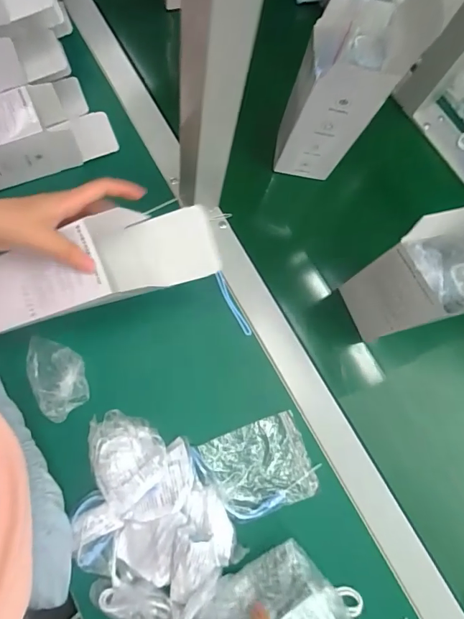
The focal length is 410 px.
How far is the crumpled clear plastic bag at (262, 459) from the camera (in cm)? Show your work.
Endpoints: (201, 477), (302, 436)
Actual size ≈ 11.6 cm
Size in the image = √((302 - 201)² + (477 - 436)²) = 109 px
Distance = focal length × actual size / size in the image = 410 × 11.6 / 109 = 43.6 cm
